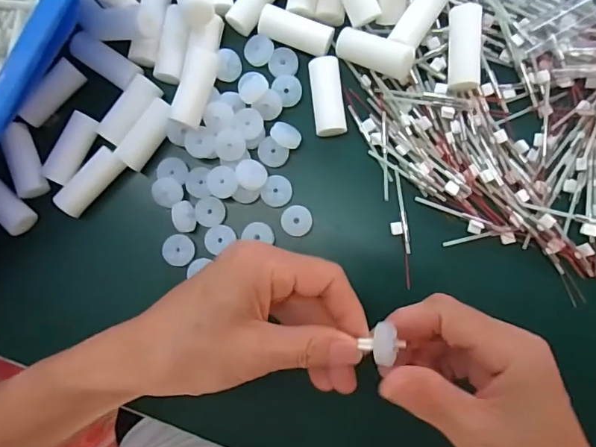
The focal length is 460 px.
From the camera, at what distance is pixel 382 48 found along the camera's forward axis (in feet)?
0.983

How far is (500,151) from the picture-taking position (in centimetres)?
30.8

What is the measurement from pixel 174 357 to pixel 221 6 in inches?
9.37

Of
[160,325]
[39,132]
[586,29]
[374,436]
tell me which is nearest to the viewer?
[160,325]

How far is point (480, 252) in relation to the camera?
12.22 inches

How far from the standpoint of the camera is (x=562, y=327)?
0.302m

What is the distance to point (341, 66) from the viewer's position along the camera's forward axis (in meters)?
0.324

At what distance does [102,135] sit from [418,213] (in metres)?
0.222

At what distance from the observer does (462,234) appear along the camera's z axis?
0.307 m

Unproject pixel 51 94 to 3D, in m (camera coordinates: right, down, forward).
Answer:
(-0.171, -0.090, 0.320)

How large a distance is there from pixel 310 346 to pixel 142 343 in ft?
0.262

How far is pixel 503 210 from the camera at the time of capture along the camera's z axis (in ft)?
0.993

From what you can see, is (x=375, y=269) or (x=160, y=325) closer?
(x=160, y=325)

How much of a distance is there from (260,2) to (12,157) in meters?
0.200

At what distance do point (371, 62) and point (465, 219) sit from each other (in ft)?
0.400

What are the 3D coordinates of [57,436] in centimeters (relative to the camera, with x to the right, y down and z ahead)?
(-12.5, 11.1, 24.1)

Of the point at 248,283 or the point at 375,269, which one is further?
the point at 375,269

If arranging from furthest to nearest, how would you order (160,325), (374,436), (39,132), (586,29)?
(374,436), (39,132), (586,29), (160,325)

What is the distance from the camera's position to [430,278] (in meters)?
0.310

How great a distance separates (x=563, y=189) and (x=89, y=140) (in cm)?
32.2

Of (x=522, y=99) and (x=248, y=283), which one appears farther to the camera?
(x=522, y=99)

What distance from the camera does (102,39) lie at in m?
0.328

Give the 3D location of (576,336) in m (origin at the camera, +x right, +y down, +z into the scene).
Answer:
(0.179, 0.072, 0.299)
